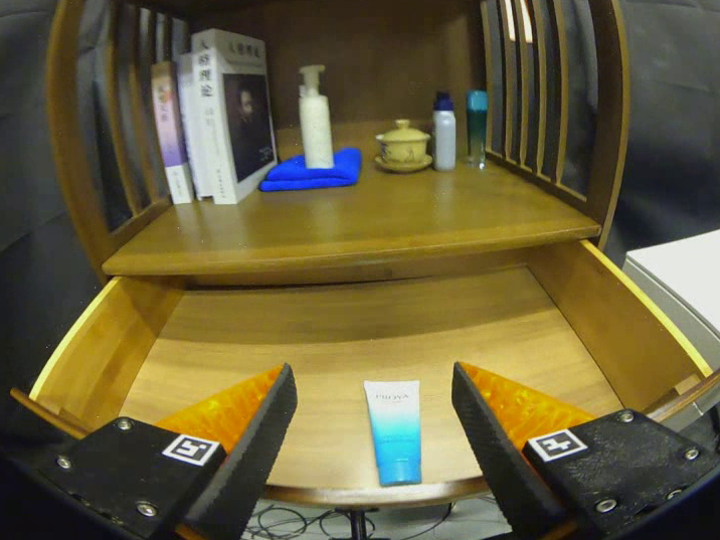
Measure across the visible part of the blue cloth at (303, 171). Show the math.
Physical span ≈ 13.8 cm
Edges: (266, 175), (360, 165)
Apparent span = sqrt((360 - 266)^2 + (175 - 165)^2) = 95 px
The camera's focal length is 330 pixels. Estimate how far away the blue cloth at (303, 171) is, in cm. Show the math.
Depth = focal length * physical span / apparent span = 330 * 13.8 / 95 = 47.9 cm
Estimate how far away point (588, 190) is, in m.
0.30
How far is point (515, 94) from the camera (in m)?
0.44
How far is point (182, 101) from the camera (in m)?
0.35
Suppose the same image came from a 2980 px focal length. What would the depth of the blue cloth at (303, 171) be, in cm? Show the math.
Depth = focal length * physical span / apparent span = 2980 * 13.8 / 95 = 432.9 cm
